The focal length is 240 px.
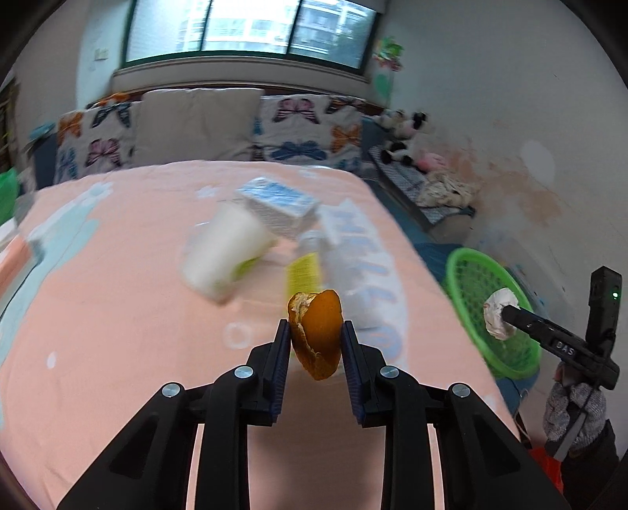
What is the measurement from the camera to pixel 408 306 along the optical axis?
28.4cm

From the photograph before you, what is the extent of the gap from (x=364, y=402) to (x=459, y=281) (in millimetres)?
477

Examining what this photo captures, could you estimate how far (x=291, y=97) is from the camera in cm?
91.3

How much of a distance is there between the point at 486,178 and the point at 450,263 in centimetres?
88.8

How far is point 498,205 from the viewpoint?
825mm

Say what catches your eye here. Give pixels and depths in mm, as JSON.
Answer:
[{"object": "paper cup", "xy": [223, 255], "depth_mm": 199}, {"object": "pink table cover", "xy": [117, 314], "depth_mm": 188}, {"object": "wrapper", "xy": [499, 318], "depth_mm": 210}, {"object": "blue-white carton", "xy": [278, 204], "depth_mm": 306}, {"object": "basket", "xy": [471, 274], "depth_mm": 428}]

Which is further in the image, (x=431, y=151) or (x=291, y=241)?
(x=431, y=151)

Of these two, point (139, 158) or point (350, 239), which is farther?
point (139, 158)

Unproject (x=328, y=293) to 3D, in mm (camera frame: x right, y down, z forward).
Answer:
(9, 14, 132)

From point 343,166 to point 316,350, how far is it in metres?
1.19

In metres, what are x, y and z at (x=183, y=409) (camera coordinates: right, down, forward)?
(-0.040, 0.044, 0.057)

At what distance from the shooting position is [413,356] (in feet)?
0.77

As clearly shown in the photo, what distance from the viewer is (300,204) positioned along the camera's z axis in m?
0.31

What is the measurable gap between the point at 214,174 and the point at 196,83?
4.970 ft

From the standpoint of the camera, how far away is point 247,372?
0.07m

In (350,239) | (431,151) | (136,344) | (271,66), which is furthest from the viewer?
(271,66)

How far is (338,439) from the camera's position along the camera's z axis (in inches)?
6.37

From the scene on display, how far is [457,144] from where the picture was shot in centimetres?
97.0
